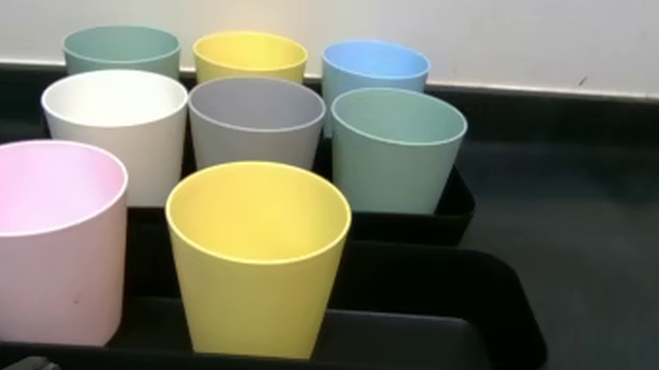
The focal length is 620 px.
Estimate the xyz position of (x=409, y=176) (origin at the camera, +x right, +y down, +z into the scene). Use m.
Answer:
(0.046, -0.005, 0.359)

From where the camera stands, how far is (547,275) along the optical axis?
1.299 feet

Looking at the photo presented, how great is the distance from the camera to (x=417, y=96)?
16.13 inches

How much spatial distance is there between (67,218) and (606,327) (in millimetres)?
304

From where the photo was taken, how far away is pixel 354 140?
0.35 m

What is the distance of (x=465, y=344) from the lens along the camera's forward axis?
0.33 metres

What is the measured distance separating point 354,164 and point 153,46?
7.99 inches

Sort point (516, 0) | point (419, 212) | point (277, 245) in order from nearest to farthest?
point (277, 245) → point (419, 212) → point (516, 0)

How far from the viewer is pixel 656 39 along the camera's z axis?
1.911ft

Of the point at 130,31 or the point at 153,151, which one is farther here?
the point at 130,31

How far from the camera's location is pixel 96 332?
292 millimetres

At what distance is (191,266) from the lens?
25.2cm

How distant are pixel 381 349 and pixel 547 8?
37.9cm

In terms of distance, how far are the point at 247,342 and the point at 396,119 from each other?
0.650 ft

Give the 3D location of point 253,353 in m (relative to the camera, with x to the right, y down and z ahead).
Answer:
(-0.034, 0.076, 0.273)

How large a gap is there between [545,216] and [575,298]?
0.333 ft

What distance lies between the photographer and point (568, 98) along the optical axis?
0.58 m

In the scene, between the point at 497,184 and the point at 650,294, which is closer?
the point at 650,294

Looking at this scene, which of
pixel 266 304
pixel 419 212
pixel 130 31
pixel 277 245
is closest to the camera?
pixel 266 304

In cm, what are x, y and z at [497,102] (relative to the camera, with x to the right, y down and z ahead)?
(15.4, -7.5, 56.9)

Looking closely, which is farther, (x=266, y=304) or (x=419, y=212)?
(x=419, y=212)

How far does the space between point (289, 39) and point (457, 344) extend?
0.30 m

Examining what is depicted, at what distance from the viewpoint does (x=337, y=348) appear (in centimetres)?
32.1
